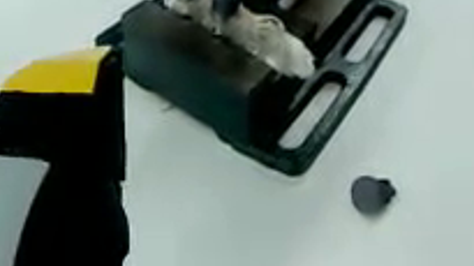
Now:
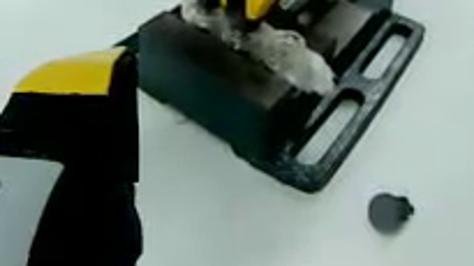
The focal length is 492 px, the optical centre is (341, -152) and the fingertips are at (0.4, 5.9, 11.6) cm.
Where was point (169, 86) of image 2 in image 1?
[153, 73]
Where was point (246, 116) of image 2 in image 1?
[228, 101]
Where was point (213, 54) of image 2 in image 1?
[195, 40]
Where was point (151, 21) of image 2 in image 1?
[133, 9]
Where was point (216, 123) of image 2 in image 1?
[199, 109]
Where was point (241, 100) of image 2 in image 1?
[223, 85]
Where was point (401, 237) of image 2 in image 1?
[385, 220]
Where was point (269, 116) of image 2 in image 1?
[250, 101]
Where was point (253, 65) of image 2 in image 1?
[233, 51]
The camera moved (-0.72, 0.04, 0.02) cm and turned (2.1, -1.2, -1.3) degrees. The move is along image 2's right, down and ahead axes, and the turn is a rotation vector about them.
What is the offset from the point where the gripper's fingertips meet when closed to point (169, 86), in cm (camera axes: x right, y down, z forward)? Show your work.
Match in image 1: (153, 73)
Lens distortion: too large to triangulate
Depth ≈ 20.7 cm
Right of the camera ≈ -8.3 cm
Down from the camera ≈ 11.5 cm
From the fingertips = (right, down, depth) - fingertips = (-8.3, 11.5, 20.7) - (0.4, 5.9, 11.6) = (-8.7, 5.6, 9.1) cm
Would closing now pinch that exact spot? no
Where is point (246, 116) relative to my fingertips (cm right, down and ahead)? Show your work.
Match in image 1: (228, 101)
Lens distortion: too large to triangulate
Depth ≈ 18.5 cm
Right of the camera ≈ -4.1 cm
Down from the camera ≈ 11.5 cm
From the fingertips = (right, down, depth) - fingertips = (-4.1, 11.5, 18.5) - (0.4, 5.9, 11.6) = (-4.5, 5.6, 6.9) cm
Would closing now pinch that exact spot? no
